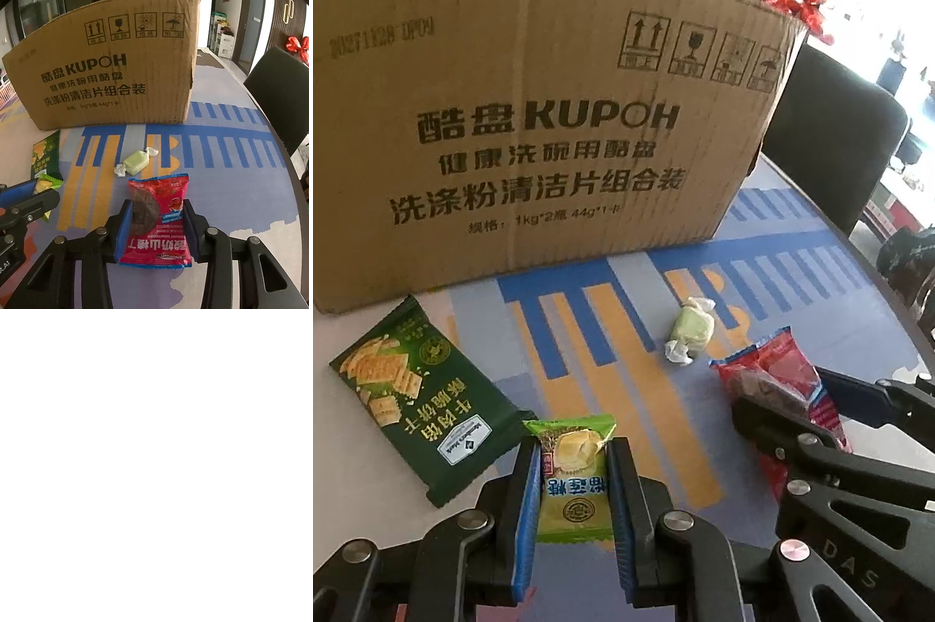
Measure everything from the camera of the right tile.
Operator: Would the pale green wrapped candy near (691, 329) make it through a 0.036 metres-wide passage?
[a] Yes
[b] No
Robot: a
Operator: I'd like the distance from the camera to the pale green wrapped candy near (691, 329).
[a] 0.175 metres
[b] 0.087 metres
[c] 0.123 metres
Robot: a
